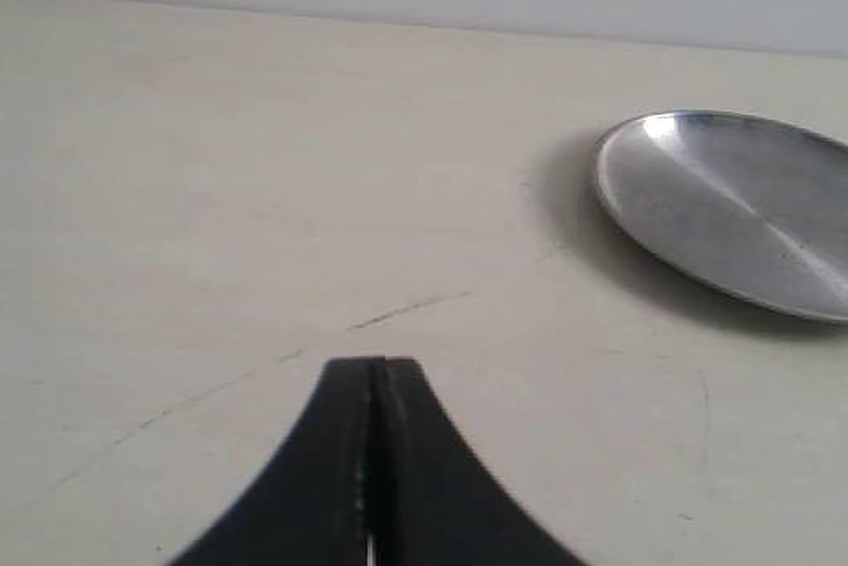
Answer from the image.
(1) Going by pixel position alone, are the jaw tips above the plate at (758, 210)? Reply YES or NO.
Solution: NO
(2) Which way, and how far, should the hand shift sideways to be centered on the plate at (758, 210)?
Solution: 23.1 centimetres to the right
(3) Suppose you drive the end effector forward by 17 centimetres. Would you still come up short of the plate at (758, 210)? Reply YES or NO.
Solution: YES
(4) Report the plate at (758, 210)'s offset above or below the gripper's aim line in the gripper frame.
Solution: 10.4 centimetres down
